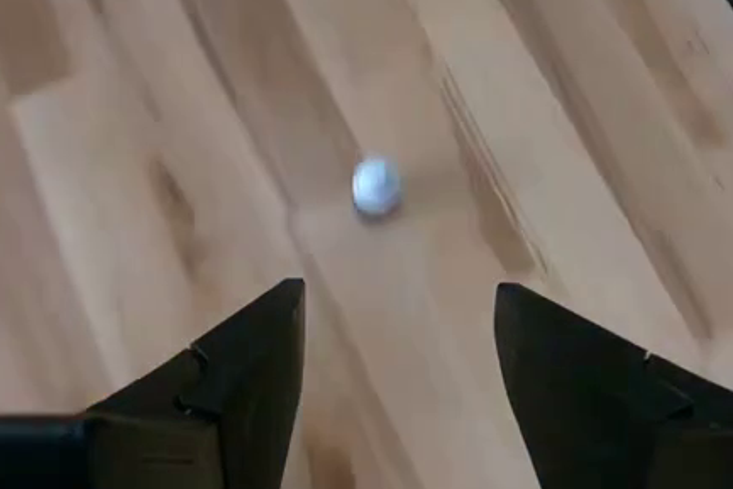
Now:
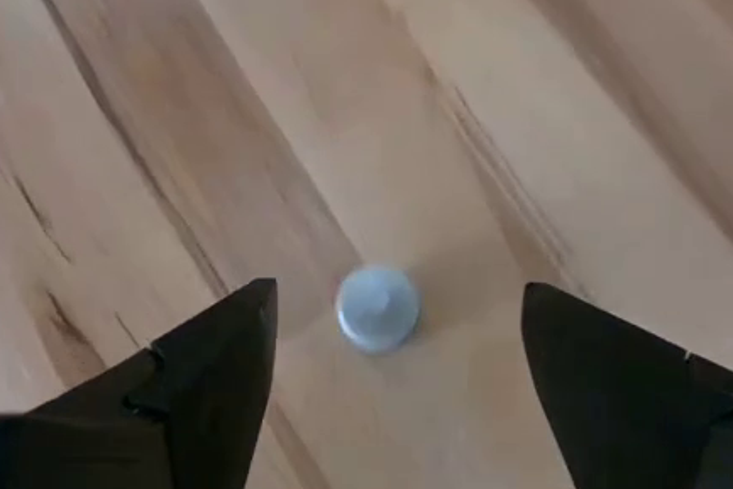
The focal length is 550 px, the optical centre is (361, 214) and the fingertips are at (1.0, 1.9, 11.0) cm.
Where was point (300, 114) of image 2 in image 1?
[336, 63]
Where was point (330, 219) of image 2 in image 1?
[349, 134]
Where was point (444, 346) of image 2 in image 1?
[417, 228]
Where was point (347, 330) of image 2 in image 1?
[357, 196]
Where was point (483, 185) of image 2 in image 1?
[454, 129]
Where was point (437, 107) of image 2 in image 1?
[430, 76]
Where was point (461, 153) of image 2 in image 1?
[443, 108]
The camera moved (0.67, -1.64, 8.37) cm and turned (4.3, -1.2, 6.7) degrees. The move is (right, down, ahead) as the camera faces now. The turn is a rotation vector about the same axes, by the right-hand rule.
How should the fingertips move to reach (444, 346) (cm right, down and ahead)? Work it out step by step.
In image 1: (417, 228)
Lens distortion: small
With the camera's turn undone = (417, 228) rotated by (-4.3, 1.2, -6.7) degrees = (433, 262)
Parallax in y = 262 - 346 = -84 px
Pixels from centre = 262 - 214 = 48 px
Depth = (focal length · move down - pixels from centre · move ahead) / parallax = (550 · (-1.64) - 48 · 8.37) / (-84) = (-902 - 401.76) / (-84) = -1303.76 / (-84) = 15.5 cm
Right of the camera = (x - centre x) · depth / focal length = (444 - 361) · 15.5 / 550 = 2.3 cm
Down from the camera = (y - centre y) · depth / focal length = (346 - 214) · 15.5 / 550 = 3.7 cm
Offset = (right, down, depth) - fingertips = (2.3, 3.7, 15.5) - (1.0, 1.9, 11.0) = (1.3, 1.8, 4.5) cm
Between the fingers? no
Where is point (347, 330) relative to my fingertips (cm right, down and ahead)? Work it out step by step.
In image 1: (357, 196)
Lens distortion: small
With the camera's turn undone = (357, 196) rotated by (-4.3, 1.2, -6.7) degrees = (369, 237)
Parallax in y = 237 - 330 = -93 px
Pixels from centre = 237 - 214 = 23 px
Depth = (focal length · move down - pixels from centre · move ahead) / parallax = (550 · (-1.64) - 23 · 8.37) / (-93) = (-902 - 192.51) / (-93) = -1094.51 / (-93) = 11.8 cm
Right of the camera = (x - centre x) · depth / focal length = (347 - 361) · 11.8 / 550 = -0.3 cm
Down from the camera = (y - centre y) · depth / focal length = (330 - 214) · 11.8 / 550 = 2.5 cm
Offset = (right, down, depth) - fingertips = (-0.3, 2.5, 11.8) - (1.0, 1.9, 11.0) = (-1.3, 0.6, 0.8) cm
Between the fingers? maybe
